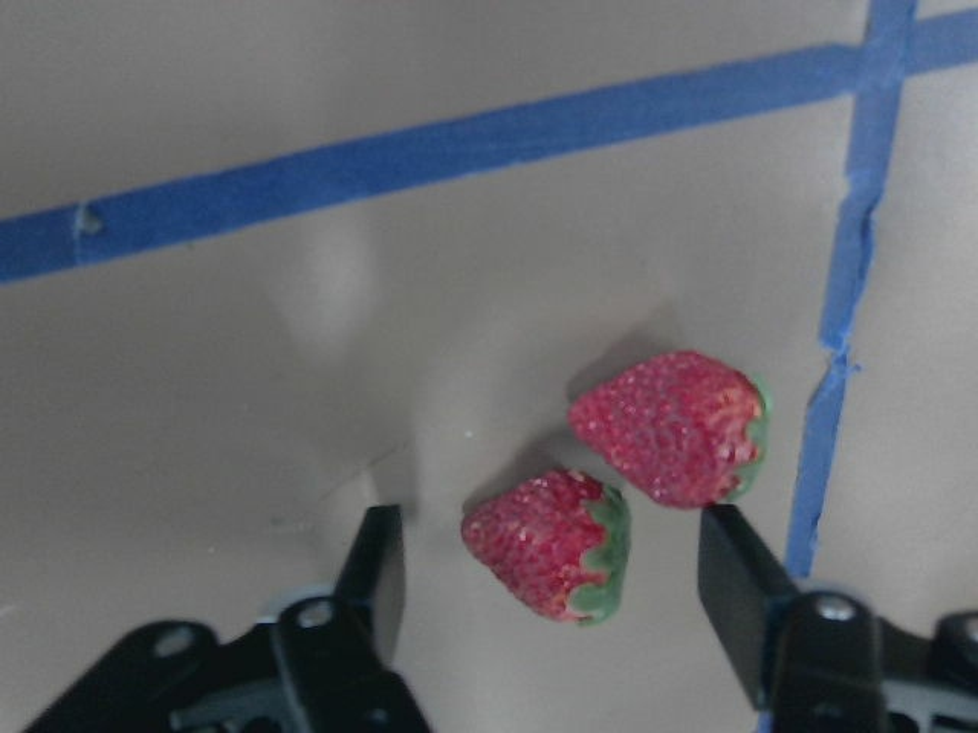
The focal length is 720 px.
What is the distance that the fingertips are from the strawberry located at (552,538)? Reply in plain English.
=> 1.7 centimetres away.
